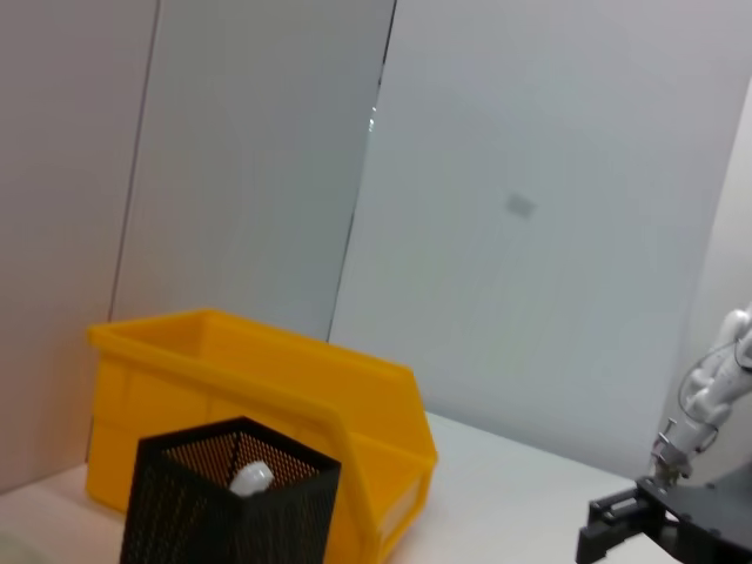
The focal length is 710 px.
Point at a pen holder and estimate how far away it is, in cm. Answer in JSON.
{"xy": [225, 507], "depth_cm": 30.4}
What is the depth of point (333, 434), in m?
0.410
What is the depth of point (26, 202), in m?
0.440
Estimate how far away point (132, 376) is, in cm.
46.0
